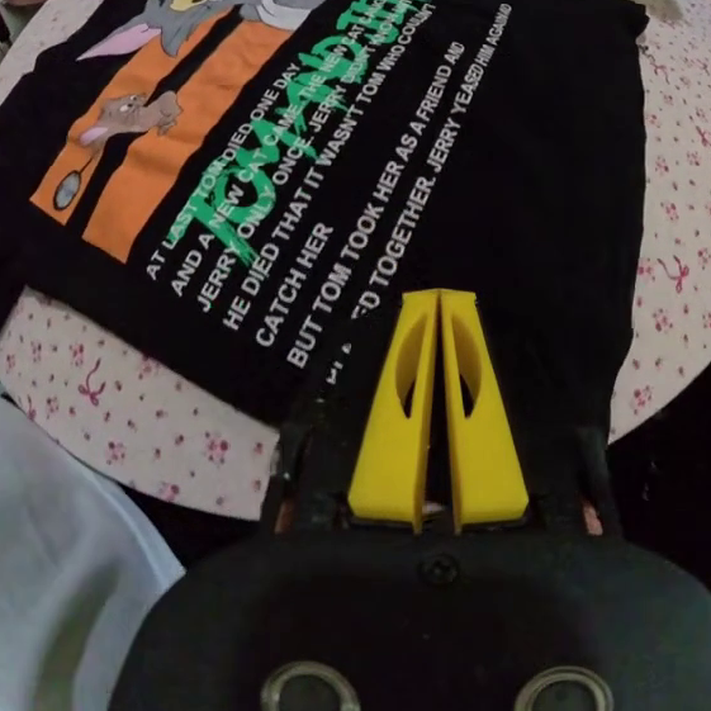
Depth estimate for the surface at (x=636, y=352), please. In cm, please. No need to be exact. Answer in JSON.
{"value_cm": 19}

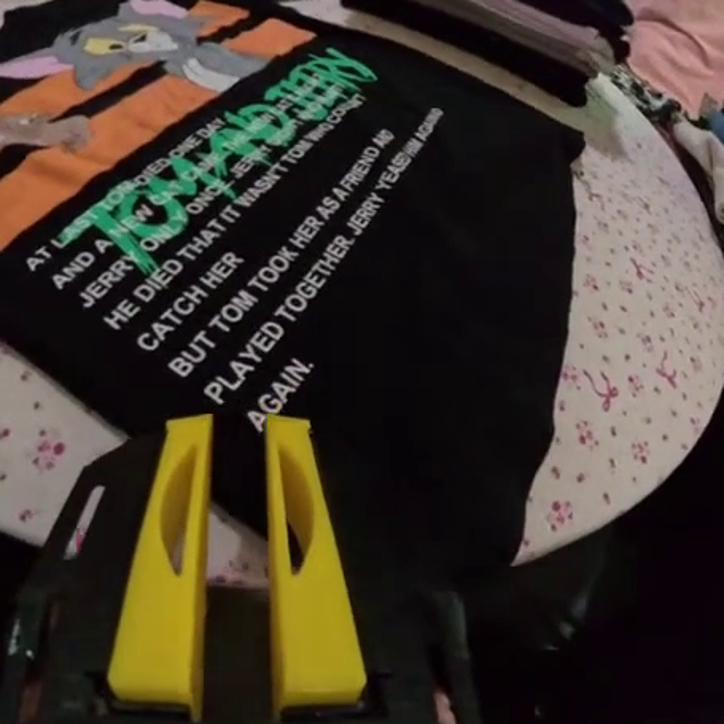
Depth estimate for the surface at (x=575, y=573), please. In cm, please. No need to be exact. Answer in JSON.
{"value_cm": 23}

